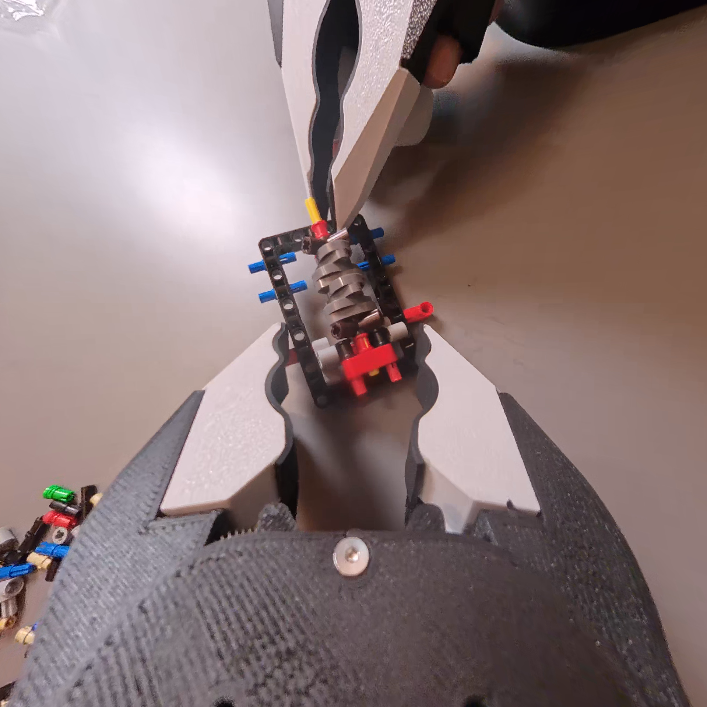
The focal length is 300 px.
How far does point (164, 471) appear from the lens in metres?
0.07

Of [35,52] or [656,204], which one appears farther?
[35,52]

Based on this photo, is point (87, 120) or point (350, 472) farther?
point (87, 120)

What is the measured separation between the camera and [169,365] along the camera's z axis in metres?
0.16

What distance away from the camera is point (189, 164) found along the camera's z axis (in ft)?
0.64

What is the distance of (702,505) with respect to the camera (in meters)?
0.13

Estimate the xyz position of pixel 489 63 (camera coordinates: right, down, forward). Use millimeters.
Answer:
(89, -189, 193)

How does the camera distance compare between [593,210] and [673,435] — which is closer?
[673,435]

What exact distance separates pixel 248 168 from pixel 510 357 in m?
0.20

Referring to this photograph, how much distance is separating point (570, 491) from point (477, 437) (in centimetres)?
2.1

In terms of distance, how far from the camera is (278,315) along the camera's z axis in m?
0.17

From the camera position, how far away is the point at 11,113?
8.71 inches

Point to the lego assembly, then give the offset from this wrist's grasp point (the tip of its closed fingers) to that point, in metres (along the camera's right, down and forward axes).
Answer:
[340,283], offset (-0.005, -0.015, -0.030)

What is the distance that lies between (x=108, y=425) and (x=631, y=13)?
39.0 centimetres

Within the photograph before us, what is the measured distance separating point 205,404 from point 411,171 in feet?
0.57

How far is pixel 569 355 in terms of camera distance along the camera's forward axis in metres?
0.15

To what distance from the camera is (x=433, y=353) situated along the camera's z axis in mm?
110

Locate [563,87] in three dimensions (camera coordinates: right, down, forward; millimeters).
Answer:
(130, -165, 184)
